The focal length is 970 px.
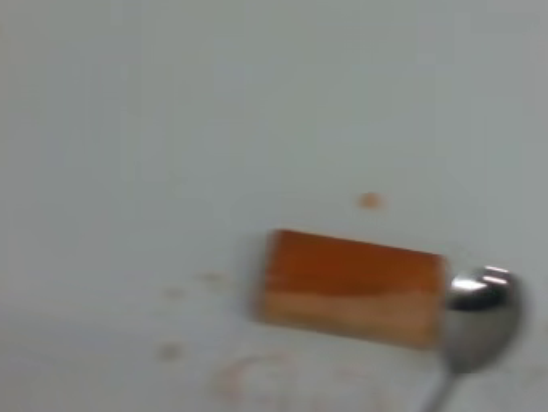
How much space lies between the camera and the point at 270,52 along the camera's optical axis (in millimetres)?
400

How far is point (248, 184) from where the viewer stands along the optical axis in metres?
0.368

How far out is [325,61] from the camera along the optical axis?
396 mm

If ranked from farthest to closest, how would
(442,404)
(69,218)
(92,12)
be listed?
(92,12) > (69,218) > (442,404)

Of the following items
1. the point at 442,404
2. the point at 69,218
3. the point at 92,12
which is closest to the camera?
the point at 442,404

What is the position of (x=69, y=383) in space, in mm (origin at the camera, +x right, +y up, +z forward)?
(-67, -58, 331)

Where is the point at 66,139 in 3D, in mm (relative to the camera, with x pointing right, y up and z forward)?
(-80, 26, 381)

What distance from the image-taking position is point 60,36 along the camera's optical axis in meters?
0.407

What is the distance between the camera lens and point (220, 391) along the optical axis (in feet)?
1.072

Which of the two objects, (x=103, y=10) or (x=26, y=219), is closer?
(x=26, y=219)

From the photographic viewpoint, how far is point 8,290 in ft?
1.145

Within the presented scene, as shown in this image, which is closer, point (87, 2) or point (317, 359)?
point (317, 359)

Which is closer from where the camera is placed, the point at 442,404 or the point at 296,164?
the point at 442,404

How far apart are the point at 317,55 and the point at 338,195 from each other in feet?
0.222

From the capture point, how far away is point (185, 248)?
0.355 meters

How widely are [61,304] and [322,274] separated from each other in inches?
3.60

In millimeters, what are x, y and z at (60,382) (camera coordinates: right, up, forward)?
(-70, -58, 331)

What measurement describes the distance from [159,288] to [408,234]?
0.091 metres

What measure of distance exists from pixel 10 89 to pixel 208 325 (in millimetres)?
133

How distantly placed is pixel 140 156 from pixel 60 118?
3.8 centimetres

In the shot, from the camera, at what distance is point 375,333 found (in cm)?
32.3

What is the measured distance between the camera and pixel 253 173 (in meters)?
0.370

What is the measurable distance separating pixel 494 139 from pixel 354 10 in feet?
0.280
